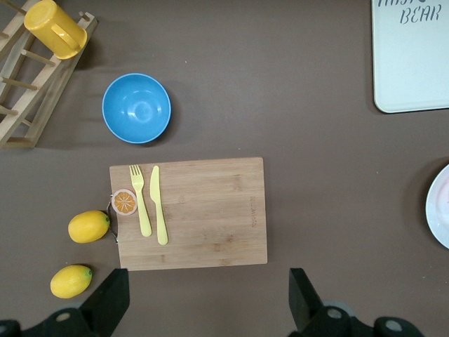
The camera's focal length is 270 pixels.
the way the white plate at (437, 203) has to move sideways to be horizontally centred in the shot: left.
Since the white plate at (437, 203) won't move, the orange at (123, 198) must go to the right in the image to meet it.
